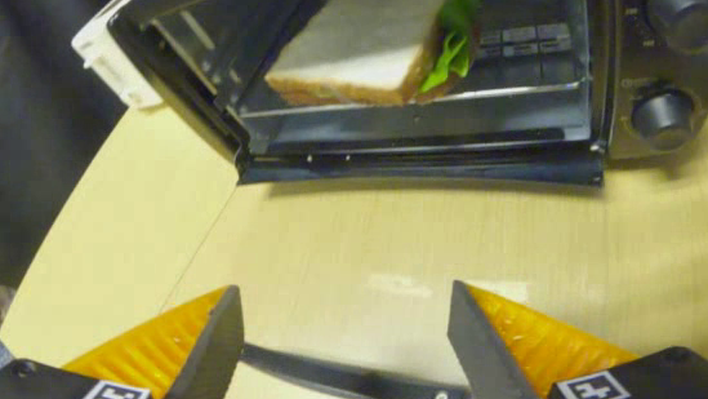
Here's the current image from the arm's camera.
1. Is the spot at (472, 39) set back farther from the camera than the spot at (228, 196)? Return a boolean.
false
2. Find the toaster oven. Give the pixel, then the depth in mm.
(417, 31), 203 mm
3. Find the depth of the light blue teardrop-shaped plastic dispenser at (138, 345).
I can't find the light blue teardrop-shaped plastic dispenser in this picture.
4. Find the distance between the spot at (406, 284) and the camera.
255 mm
